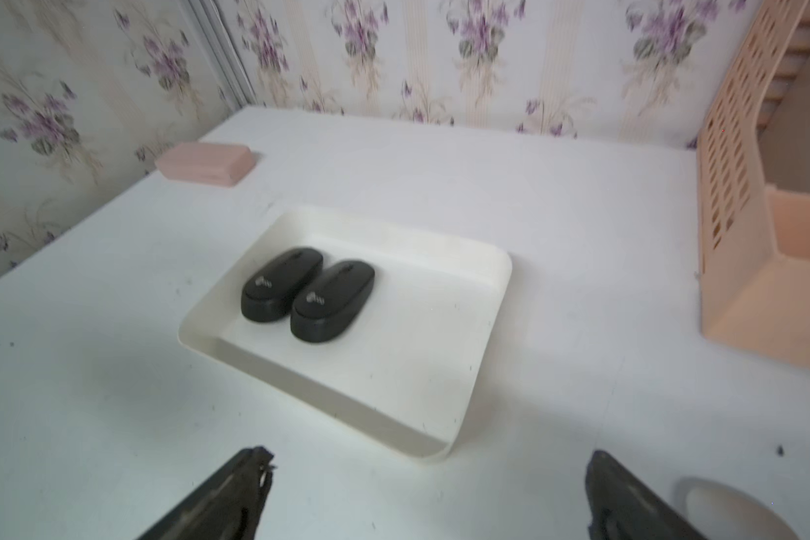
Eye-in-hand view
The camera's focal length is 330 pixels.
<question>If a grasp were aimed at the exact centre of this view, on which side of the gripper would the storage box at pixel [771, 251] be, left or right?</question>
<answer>right</answer>
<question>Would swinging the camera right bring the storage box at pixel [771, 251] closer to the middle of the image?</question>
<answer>yes</answer>
